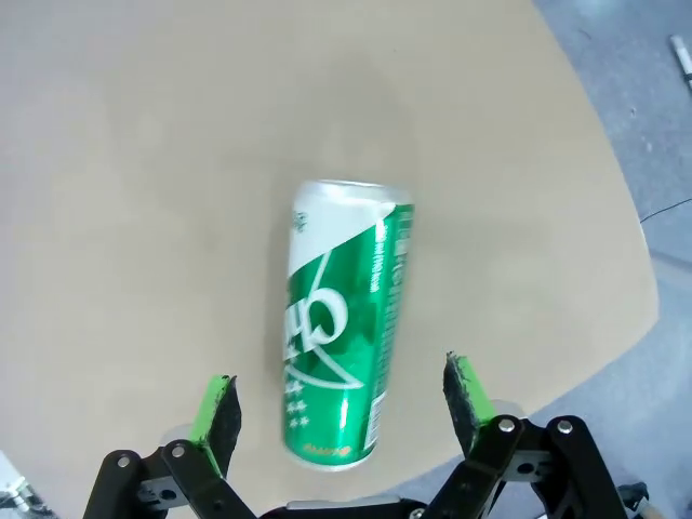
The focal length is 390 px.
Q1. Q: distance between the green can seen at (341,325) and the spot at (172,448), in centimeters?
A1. 8.0

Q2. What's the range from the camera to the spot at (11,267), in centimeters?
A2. 21.5

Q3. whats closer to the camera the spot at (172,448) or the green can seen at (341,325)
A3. spot at (172,448)

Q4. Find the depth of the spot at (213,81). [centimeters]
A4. 18.5

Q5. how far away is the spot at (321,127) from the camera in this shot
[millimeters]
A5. 190

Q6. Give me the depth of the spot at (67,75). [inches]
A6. 7.2

